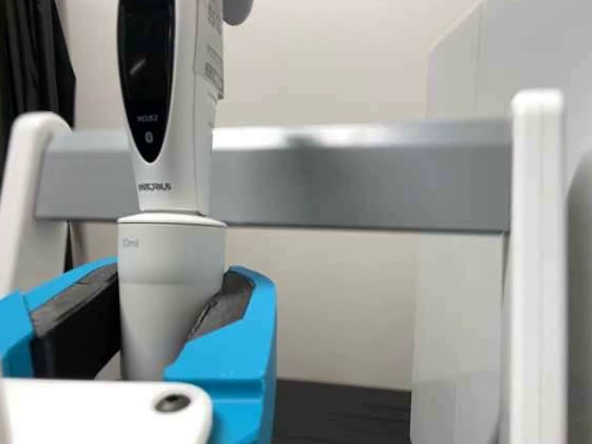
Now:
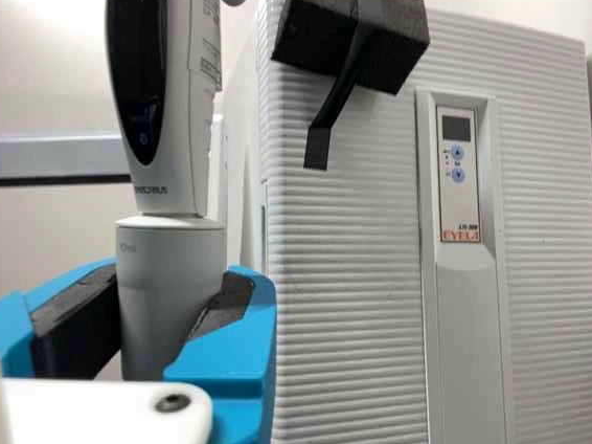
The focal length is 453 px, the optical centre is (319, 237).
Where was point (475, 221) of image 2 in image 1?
out of view
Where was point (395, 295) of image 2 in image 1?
out of view
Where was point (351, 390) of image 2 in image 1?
out of view
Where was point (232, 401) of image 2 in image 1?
on the gripper
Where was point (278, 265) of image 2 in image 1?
out of view
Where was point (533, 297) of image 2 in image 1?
out of view
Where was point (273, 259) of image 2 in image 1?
out of view
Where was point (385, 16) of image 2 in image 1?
out of view
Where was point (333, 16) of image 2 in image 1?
out of view
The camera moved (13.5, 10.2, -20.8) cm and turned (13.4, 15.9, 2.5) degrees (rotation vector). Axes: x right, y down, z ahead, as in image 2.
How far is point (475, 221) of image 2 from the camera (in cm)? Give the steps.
Same point in image 1: out of view, so can't triangulate
Depth ≈ 36.3 cm
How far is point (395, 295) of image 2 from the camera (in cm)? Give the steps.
Same point in image 1: out of view, so can't triangulate
Depth ≈ 35.5 cm
